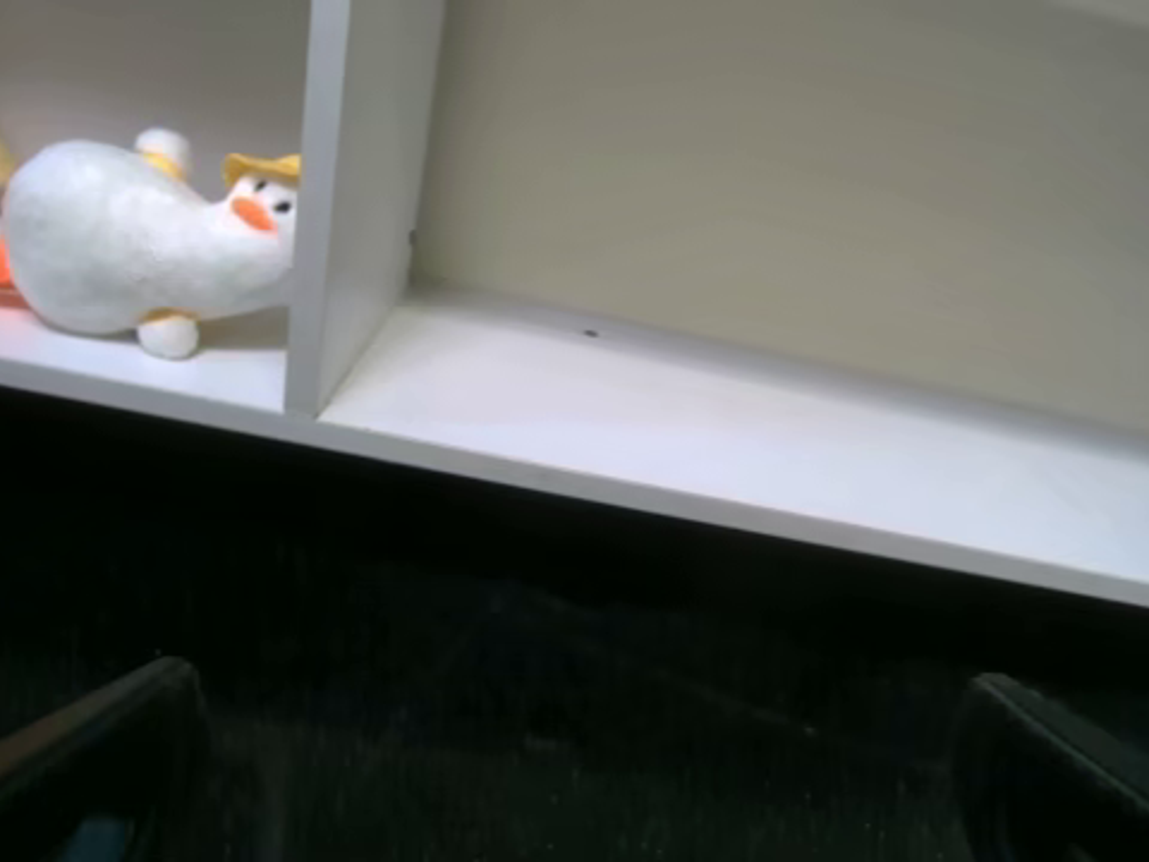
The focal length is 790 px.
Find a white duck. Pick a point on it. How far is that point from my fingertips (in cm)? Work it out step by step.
Where the fingertips would meet: at (582, 679), depth ≈ 9.9 cm
White duck: at (123, 255), depth ≈ 28.6 cm
Ahead = object depth - fingertip depth = 28.6 - 9.9 = 18.7 cm
Right of the fingertips ≈ -16.8 cm
Down from the fingertips ≈ -9.8 cm
Straight-line distance = √(ahead² + right² + down²) = √(18.7² + (-16.8)² + (-9.8)²) = 27.0 cm
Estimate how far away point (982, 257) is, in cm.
47.2
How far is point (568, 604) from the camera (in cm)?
39.4
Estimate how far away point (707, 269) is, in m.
0.474
